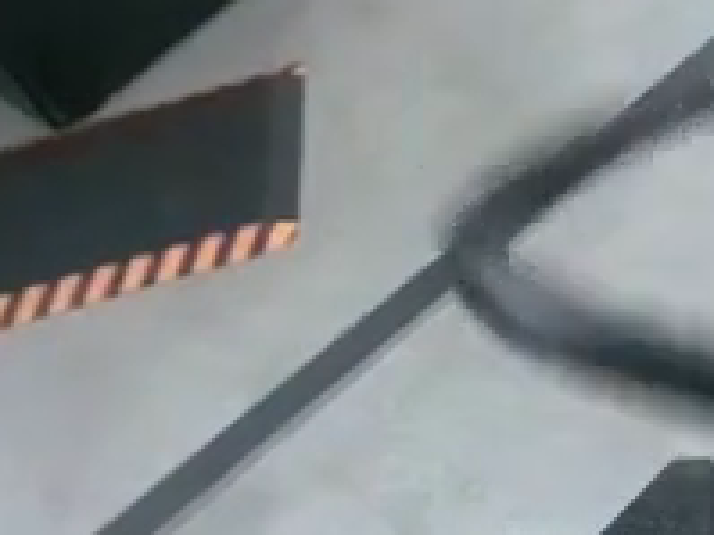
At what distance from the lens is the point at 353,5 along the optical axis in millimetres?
2542

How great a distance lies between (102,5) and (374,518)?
135.8cm

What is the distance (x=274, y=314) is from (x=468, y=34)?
716 millimetres

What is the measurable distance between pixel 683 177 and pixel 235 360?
0.77 meters

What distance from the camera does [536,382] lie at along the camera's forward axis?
1.66 metres

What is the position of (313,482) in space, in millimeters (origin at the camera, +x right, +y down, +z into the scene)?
(-54, 307, 1716)

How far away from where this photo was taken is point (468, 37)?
90.98 inches

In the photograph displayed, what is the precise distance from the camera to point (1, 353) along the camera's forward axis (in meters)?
2.20

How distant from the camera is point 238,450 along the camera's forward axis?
71.66 inches

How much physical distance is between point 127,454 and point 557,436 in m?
0.69

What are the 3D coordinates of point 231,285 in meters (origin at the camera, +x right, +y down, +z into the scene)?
(-0.198, 0.032, 2.084)

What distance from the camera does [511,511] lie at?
1.53 meters

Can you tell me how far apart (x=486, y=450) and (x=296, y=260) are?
1.910ft

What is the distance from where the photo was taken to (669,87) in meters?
1.98

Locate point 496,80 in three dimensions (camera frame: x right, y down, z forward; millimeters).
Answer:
(262, -346, 2178)

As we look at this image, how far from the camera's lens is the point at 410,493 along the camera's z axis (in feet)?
5.35

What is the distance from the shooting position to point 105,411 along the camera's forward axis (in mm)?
1996
